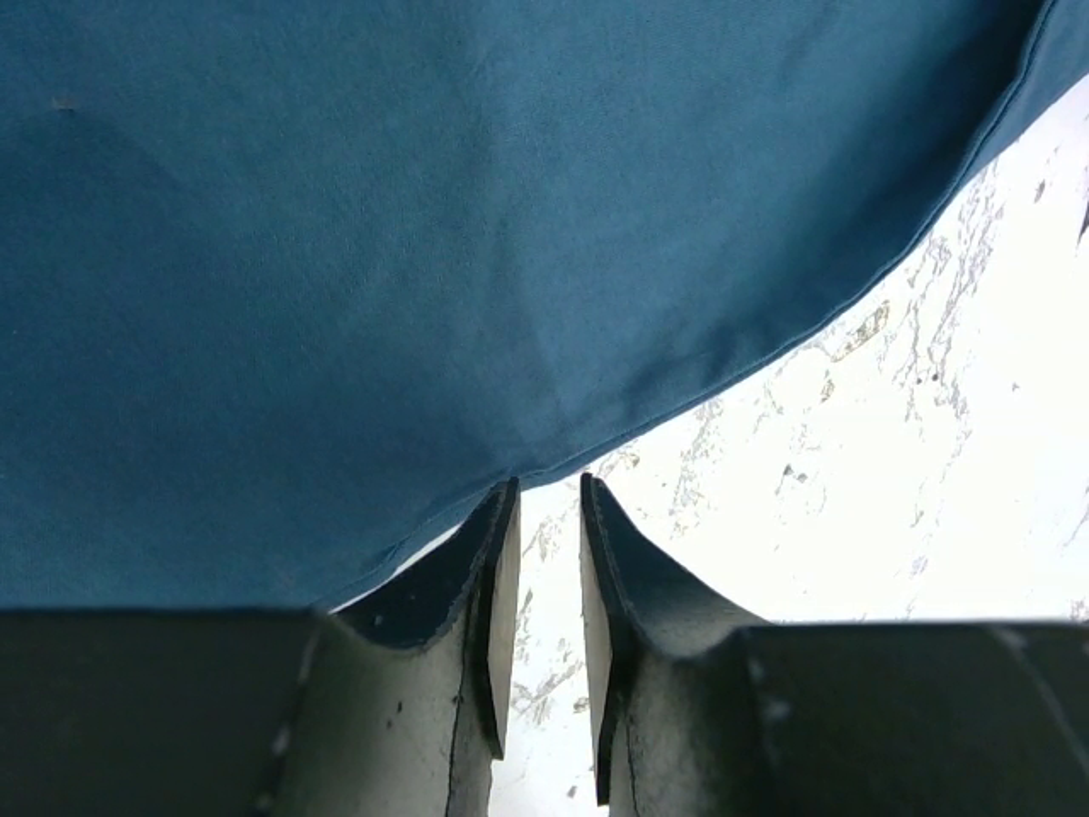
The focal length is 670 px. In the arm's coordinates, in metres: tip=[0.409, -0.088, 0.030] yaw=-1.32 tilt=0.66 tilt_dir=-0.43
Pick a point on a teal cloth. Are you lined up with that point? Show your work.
Teal cloth: pixel (349, 264)
Where the gripper would land if it went straight down: (514, 461)
Error right in the image ≈ -0.034 m
Error up in the image ≈ 0.051 m
Image right, in the arm's axes = (cos(yaw), sin(yaw)) = (cos(-1.32), sin(-1.32)) = (0.248, -0.969)
Image up, in the arm's axes = (-sin(yaw), cos(yaw)) = (0.969, 0.248)
Move = error right × image right + error up × image up = -0.034 × (0.248, -0.969) + 0.051 × (0.969, 0.248) = (0.041, 0.046) m
Goal = tip + move = (0.409, -0.088) + (0.041, 0.046) = (0.450, -0.042) m
Length of the move = √(0.041² + 0.046²) = 0.062 m
Lined up (within 0.02 m)? 0.062 ≥ 0.02, so no
